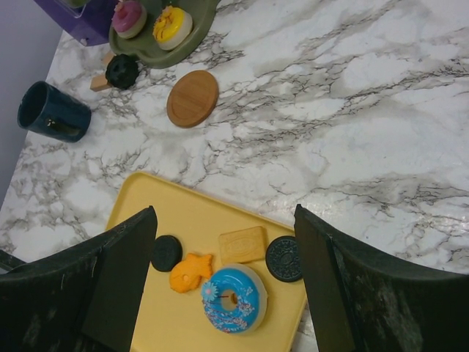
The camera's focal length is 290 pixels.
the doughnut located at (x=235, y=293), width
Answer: 6.6 cm, roughly.
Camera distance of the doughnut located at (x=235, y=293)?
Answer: 30.0 cm or so.
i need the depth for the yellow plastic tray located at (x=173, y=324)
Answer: 34.4 cm or so.
